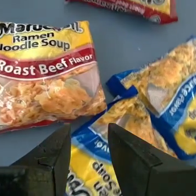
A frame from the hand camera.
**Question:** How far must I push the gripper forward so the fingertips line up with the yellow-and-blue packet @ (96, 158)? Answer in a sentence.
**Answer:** Looking down the gripper's axis, the fingertips are behind the yellow-and-blue packet @ (96, 158) by 1.8 centimetres.

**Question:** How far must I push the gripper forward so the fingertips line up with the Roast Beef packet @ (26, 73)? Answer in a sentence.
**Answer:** Looking down the gripper's axis, the fingertips are behind the Roast Beef packet @ (26, 73) by 4.4 centimetres.

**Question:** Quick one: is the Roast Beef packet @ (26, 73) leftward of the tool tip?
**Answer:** yep

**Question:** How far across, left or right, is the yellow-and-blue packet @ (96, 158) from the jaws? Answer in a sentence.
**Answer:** Laterally, the yellow-and-blue packet @ (96, 158) lies away from the gripper tips by 0.8 centimetres right.

